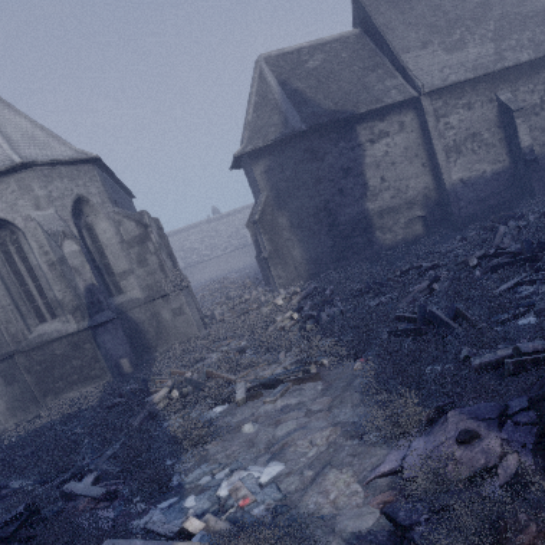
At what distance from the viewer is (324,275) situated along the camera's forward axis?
23.2 m

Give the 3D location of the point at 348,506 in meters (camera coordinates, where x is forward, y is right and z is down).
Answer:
(4.76, 0.84, 2.58)

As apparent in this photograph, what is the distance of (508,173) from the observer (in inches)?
918

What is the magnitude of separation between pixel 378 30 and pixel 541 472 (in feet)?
82.4

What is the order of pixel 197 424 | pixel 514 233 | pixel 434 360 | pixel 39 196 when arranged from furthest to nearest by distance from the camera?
pixel 39 196
pixel 514 233
pixel 197 424
pixel 434 360

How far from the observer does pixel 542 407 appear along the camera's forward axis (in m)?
4.16

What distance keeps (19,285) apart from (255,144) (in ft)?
39.5

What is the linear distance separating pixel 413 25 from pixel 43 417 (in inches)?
965

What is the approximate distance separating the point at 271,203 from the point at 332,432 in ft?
60.7

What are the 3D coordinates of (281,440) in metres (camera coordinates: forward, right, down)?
(7.10, 0.16, 2.68)

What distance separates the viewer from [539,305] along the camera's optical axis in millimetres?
7821

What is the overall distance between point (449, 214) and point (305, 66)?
10529 millimetres

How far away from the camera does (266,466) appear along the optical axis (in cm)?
631

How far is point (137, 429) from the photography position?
32.4 feet

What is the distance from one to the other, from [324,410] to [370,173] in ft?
56.8

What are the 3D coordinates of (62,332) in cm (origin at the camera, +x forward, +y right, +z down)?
(1600, -671, 207)

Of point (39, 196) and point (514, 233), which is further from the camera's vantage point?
point (39, 196)

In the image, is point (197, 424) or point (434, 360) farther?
point (197, 424)

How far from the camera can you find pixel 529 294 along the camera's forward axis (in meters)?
8.78

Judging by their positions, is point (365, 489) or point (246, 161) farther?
point (246, 161)

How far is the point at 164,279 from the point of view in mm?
18025

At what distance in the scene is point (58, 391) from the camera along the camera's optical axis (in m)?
15.9

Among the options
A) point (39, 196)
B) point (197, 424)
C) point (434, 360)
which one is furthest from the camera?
point (39, 196)
